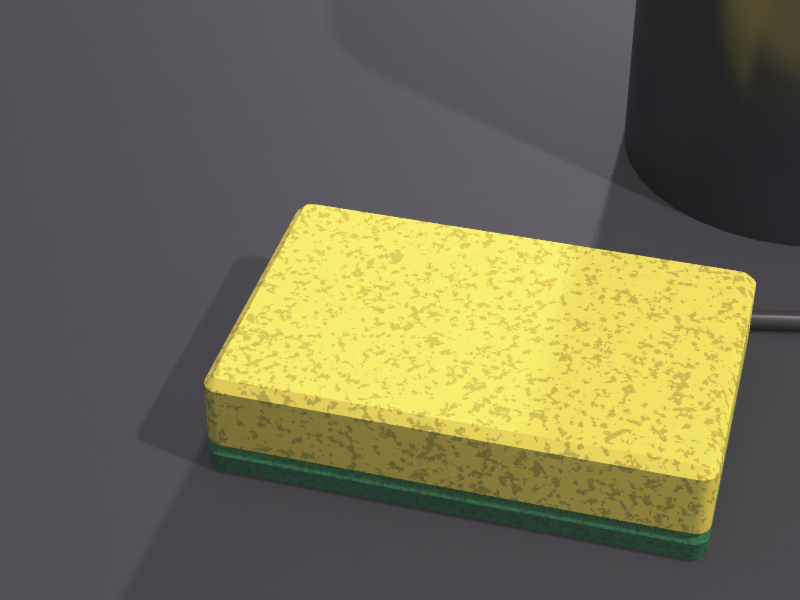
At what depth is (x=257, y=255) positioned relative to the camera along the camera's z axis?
17.59 inches

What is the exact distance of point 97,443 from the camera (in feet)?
1.292

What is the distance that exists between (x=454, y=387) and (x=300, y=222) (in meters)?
0.066

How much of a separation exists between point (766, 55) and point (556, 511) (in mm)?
123

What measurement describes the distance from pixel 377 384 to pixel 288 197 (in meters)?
0.106

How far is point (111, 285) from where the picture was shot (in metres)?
0.437

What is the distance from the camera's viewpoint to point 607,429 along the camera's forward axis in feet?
1.185

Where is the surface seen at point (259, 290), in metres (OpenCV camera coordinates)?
(-0.030, -0.002, 0.396)

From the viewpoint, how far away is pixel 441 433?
14.30 inches

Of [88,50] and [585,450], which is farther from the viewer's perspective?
[88,50]

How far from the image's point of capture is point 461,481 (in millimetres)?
369

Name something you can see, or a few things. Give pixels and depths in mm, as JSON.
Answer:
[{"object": "sponge", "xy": [487, 378], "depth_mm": 373}]

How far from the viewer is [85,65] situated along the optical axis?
20.35 inches

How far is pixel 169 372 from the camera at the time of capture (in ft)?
1.352

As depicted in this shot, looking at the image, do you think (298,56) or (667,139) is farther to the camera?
(298,56)

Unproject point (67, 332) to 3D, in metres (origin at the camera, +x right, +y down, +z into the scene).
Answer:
(-0.076, 0.007, 0.423)

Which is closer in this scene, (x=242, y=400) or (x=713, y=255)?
(x=242, y=400)
